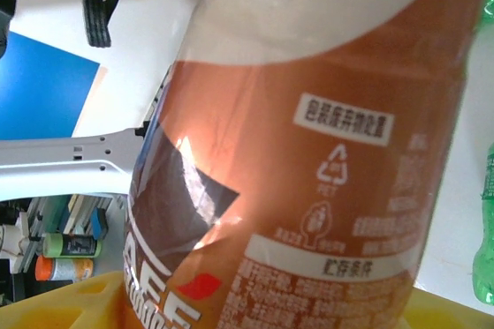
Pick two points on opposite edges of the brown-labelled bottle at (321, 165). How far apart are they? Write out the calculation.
Physical size ≈ 4.5 cm
Endpoints: (152, 121), (435, 195)
Size in the image = √((435 − 152)² + (195 − 121)²) = 293 px
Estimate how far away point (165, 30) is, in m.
0.633
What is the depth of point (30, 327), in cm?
6.9
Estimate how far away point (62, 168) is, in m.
0.341
